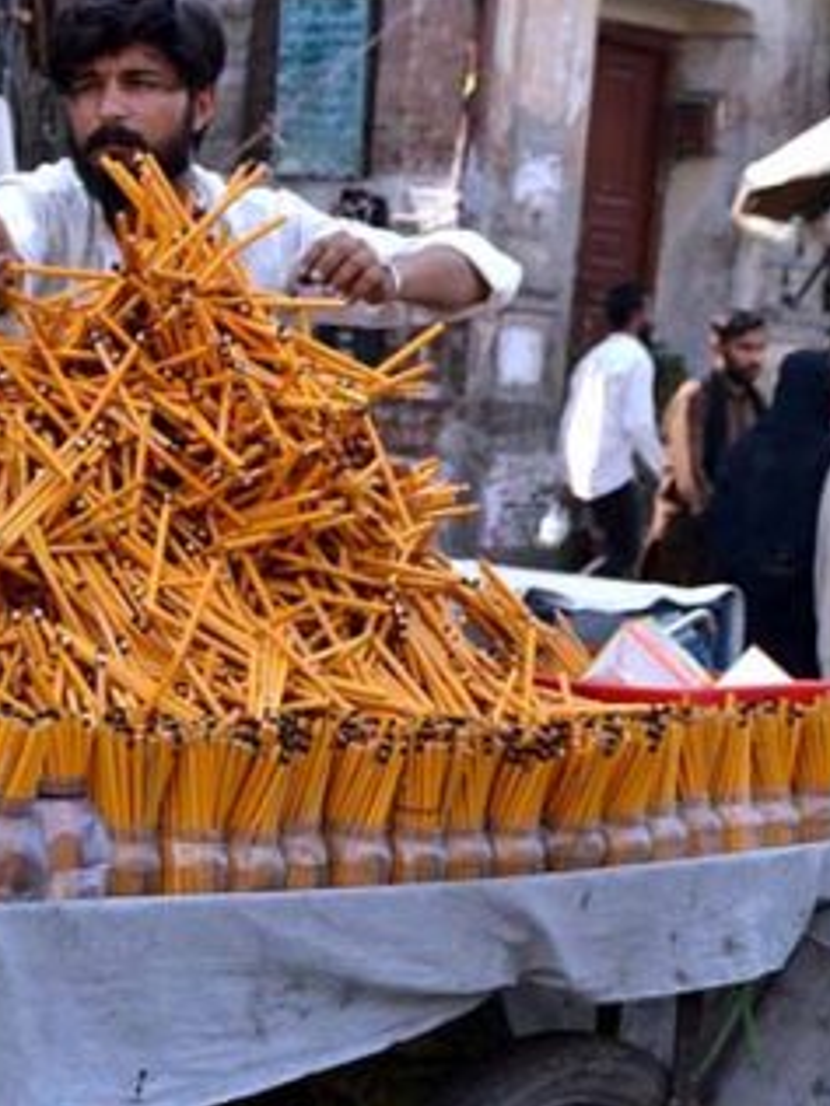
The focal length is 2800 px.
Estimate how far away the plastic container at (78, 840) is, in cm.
293.0
